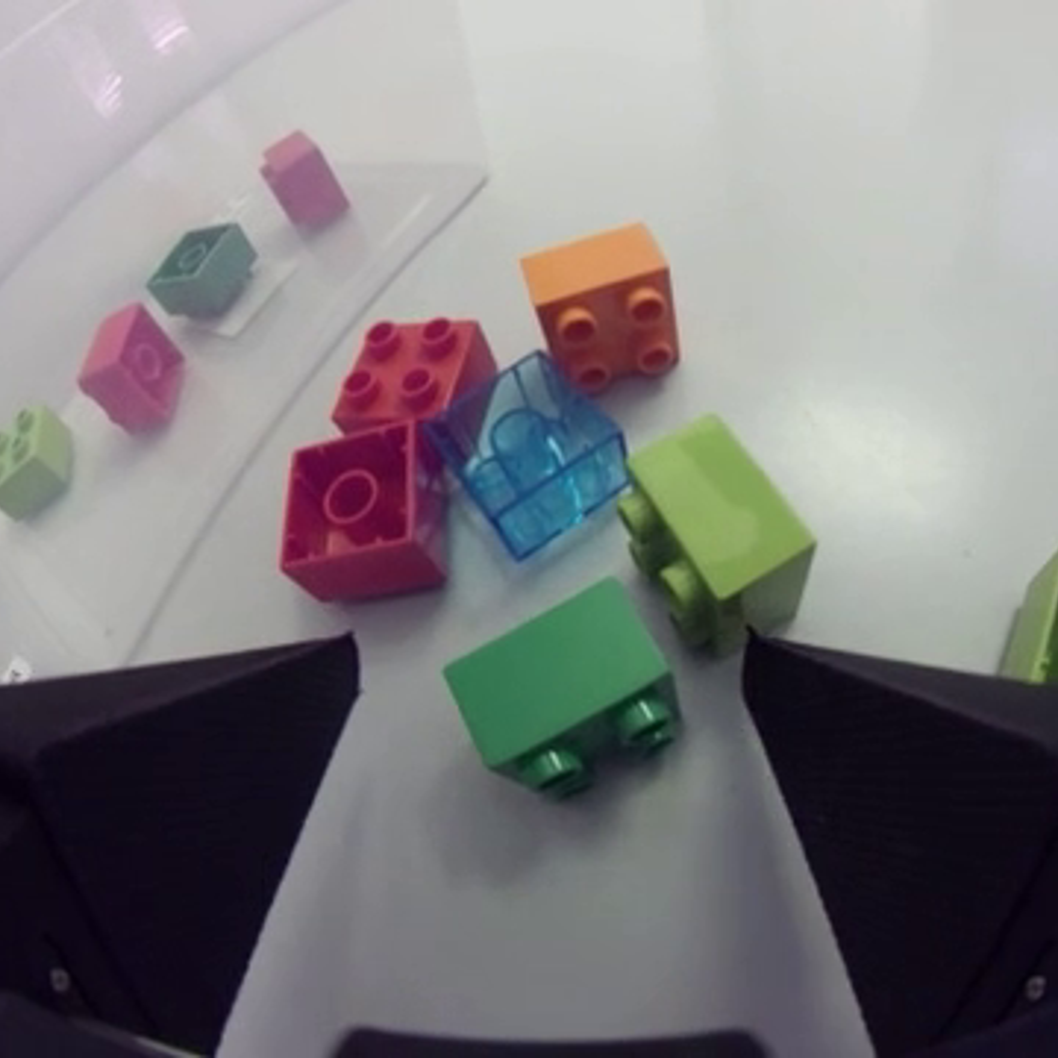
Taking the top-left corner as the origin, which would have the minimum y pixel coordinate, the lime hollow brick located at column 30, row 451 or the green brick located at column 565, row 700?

the lime hollow brick

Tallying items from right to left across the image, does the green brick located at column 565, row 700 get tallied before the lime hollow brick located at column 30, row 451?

yes

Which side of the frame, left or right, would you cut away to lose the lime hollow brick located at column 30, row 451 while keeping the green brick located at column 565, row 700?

left

